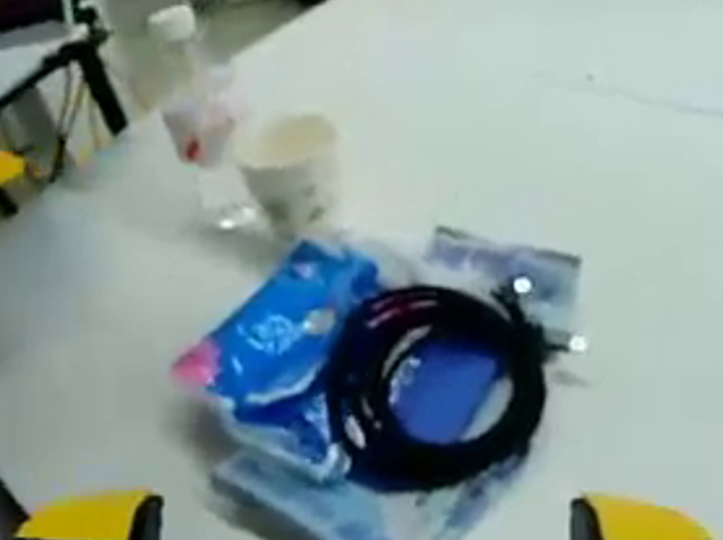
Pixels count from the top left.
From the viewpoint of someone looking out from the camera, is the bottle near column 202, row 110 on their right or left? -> Left
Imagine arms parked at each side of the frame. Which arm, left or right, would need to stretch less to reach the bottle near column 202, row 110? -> Left
